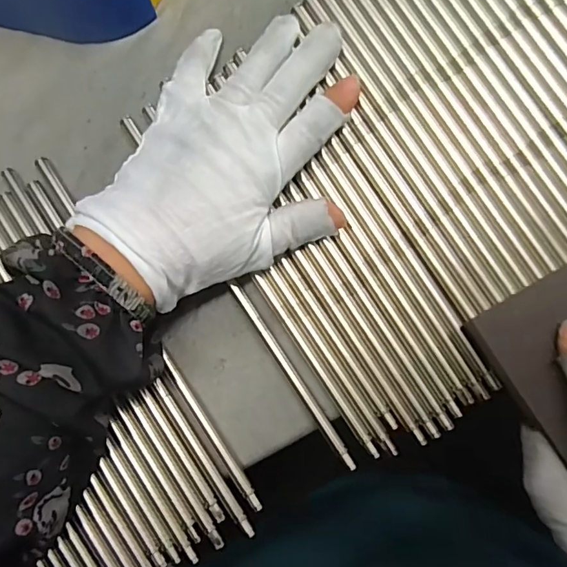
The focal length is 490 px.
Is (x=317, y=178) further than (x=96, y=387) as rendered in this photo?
Yes

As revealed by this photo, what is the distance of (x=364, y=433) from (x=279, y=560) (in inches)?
2.96

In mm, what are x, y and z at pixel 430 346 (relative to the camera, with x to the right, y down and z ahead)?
(75, 33, 256)

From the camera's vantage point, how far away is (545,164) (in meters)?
0.261

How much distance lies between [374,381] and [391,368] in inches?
0.45

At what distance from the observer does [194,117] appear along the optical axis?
0.246m

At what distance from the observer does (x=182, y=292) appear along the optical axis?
0.764 ft

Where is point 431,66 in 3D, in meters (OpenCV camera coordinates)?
(0.079, -0.116, 0.267)

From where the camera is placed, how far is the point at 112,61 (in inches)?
11.07

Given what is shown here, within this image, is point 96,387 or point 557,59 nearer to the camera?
point 96,387

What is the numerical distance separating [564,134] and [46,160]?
0.929 ft

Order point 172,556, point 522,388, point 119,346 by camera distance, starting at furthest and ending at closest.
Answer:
point 172,556
point 522,388
point 119,346

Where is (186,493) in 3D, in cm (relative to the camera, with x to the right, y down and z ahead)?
(-5.2, 11.1, 25.5)

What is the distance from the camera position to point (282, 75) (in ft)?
0.844

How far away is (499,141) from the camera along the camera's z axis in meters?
0.263

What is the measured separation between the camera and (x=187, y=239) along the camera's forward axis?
22.1 centimetres

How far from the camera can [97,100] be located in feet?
0.914

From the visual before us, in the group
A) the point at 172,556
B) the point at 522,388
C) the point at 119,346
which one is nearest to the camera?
the point at 119,346

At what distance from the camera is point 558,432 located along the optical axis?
0.721 feet

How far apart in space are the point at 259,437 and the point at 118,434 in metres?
0.076

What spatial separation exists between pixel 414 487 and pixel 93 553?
0.736 feet

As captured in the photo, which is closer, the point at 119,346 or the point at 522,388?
the point at 119,346

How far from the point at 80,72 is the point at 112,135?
0.142ft
